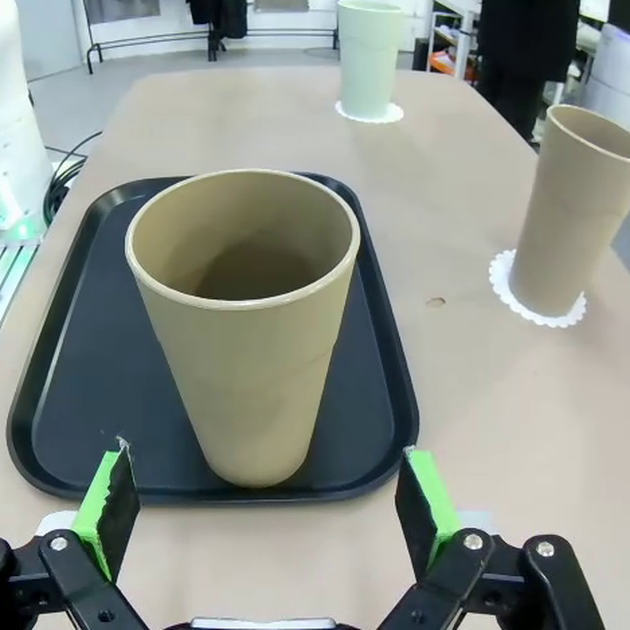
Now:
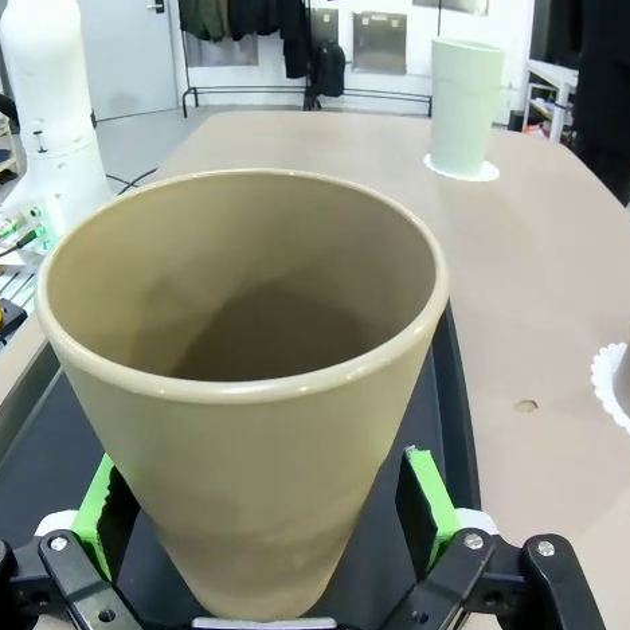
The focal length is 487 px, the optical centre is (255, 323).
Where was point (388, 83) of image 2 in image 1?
[291, 21]
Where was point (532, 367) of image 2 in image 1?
[439, 273]
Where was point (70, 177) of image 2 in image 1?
[16, 155]
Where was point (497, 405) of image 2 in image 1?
[414, 303]
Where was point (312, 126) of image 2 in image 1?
[229, 85]
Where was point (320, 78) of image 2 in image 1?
[223, 22]
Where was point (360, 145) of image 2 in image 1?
[278, 98]
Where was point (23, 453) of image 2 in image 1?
[54, 391]
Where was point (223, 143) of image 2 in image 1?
[154, 107]
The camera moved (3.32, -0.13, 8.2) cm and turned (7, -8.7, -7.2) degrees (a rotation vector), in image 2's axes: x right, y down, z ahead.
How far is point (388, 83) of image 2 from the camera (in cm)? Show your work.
Same point in image 1: (291, 21)
Lens distortion: too large to triangulate
Estimated depth ≈ 343.2 cm
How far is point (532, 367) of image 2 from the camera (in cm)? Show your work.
Same point in image 1: (439, 273)
Lens distortion: too large to triangulate
Estimated depth ≈ 28.3 cm
